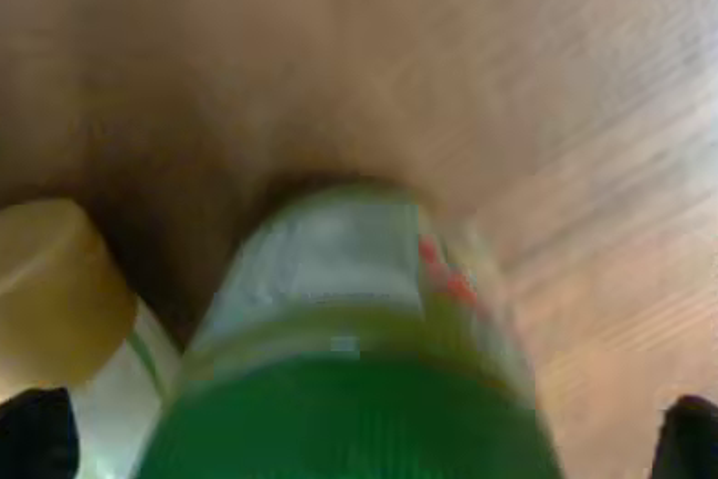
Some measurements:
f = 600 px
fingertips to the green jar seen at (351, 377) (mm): 17
